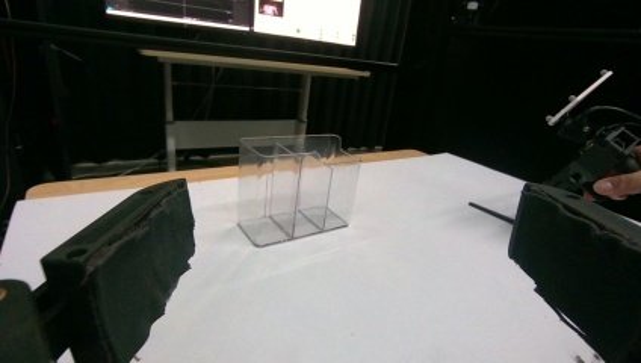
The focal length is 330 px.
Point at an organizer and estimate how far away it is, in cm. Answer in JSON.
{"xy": [295, 188], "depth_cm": 34.1}
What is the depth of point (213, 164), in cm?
218.3
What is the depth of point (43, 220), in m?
0.344
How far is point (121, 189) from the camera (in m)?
0.467
